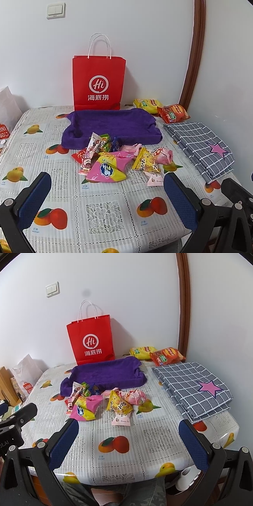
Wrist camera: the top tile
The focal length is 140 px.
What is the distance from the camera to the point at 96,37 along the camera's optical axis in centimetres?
53.3

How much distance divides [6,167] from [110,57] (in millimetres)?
621

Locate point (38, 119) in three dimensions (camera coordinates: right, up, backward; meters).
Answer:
(-0.413, 0.041, -0.537)

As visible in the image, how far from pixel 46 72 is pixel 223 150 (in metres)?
0.92

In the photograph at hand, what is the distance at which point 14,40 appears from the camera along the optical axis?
38.0 centimetres

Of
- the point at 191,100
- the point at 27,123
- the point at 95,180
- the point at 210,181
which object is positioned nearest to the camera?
the point at 95,180

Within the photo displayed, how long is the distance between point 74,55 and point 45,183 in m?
0.64

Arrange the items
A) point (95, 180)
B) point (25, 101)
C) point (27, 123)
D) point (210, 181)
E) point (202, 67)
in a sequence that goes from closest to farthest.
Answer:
point (95, 180) → point (210, 181) → point (27, 123) → point (25, 101) → point (202, 67)

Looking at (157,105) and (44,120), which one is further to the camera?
(157,105)

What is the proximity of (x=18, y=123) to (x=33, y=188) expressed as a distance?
611 mm

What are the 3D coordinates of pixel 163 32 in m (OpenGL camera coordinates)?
(0.224, 0.522, -0.597)

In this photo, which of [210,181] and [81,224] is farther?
[210,181]

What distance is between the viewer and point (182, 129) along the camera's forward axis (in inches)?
23.47

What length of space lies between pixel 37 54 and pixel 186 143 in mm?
781

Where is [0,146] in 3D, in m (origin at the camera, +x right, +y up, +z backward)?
(-0.700, -0.099, -0.498)

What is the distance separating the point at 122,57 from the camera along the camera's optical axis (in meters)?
0.63

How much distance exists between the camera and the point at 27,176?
0.29 metres

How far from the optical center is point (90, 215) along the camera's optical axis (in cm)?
24.7

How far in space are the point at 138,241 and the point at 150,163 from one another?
21.0cm

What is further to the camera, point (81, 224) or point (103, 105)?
point (103, 105)

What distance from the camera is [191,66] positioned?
0.74 m

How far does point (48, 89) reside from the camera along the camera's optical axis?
0.60 metres

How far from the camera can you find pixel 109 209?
0.877 ft
